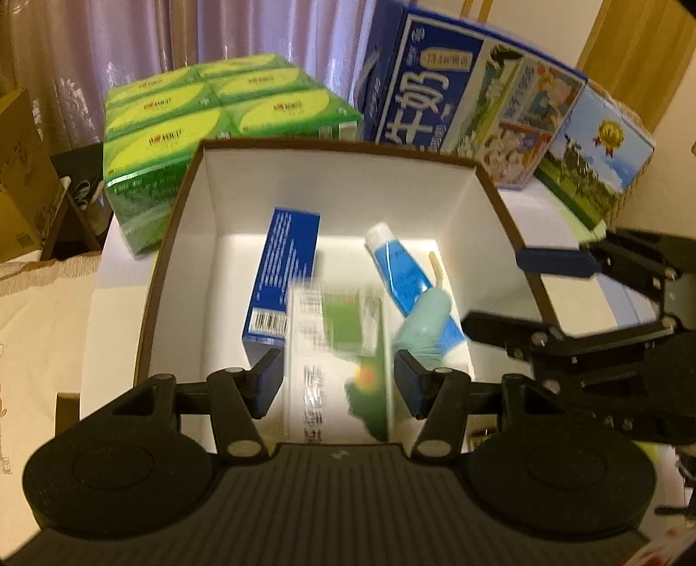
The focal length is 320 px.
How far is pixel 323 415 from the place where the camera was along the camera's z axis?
129 millimetres

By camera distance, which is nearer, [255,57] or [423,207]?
[423,207]

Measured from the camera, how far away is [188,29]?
30.83 inches

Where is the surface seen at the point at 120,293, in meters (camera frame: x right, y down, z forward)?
(-0.215, 0.016, 0.265)

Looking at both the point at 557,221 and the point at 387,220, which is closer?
the point at 387,220

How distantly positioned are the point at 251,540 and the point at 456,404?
0.065 m

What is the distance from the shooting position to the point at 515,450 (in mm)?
52

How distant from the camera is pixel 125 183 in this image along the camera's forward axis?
22.2 centimetres

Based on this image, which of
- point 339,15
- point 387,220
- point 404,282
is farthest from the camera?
point 339,15

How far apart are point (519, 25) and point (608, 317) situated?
26.79 inches

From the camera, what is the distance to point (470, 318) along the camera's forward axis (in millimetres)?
154

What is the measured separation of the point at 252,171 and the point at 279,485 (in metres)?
0.252

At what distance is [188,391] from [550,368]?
13.4 cm

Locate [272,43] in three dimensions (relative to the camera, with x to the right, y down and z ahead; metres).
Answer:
(-0.258, -0.887, 0.986)

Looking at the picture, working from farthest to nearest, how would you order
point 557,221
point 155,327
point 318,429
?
point 557,221 → point 155,327 → point 318,429

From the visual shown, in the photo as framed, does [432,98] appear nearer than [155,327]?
No

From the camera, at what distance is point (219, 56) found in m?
0.955

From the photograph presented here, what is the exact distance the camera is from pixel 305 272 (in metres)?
0.233

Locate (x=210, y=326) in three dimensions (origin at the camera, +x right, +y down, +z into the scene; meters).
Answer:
(-0.113, 0.043, 0.265)

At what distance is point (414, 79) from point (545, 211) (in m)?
0.323

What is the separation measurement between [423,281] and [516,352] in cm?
17.5

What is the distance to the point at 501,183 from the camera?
44.2 cm

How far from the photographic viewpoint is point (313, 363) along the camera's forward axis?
13.9cm
